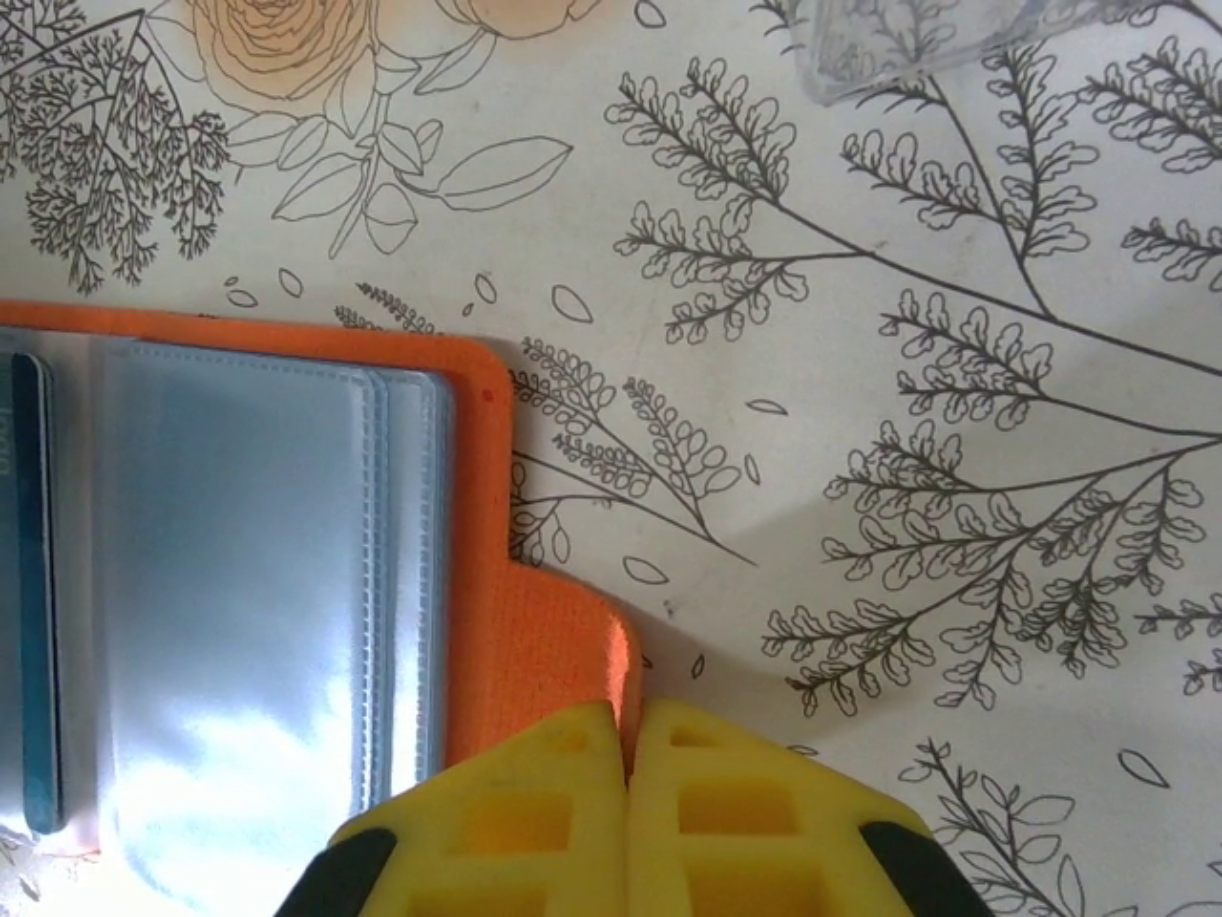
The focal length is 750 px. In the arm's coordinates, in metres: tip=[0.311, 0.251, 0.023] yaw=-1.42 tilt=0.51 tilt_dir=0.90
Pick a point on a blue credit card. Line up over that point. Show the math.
Blue credit card: pixel (27, 386)
Going straight down, the gripper lands at: (650, 712)
Error right in the image ≈ -0.100 m
Error up in the image ≈ 0.047 m
Image right, in the arm's axes = (cos(yaw), sin(yaw)) = (cos(-1.42), sin(-1.42)) = (0.150, -0.989)
Image up, in the arm's axes = (-sin(yaw), cos(yaw)) = (0.989, 0.150)
Move = error right × image right + error up × image up = -0.100 × (0.150, -0.989) + 0.047 × (0.989, 0.150) = (0.031, 0.106) m
Target = tip + move = (0.311, 0.251) + (0.031, 0.106) = (0.342, 0.357) m
Length of the move = √(0.031² + 0.106²) = 0.110 m
Lined up before moving (within 0.02 m)? 0.110 ≥ 0.02, so no
